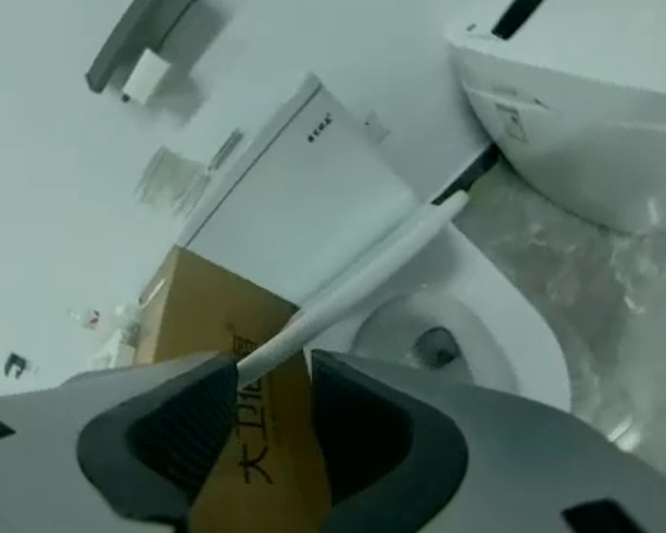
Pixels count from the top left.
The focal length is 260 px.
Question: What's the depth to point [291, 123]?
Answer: 13.0 inches

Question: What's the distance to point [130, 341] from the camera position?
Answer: 22.8 inches

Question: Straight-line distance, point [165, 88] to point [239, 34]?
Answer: 8.2 inches

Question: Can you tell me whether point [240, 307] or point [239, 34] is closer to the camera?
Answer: point [239, 34]

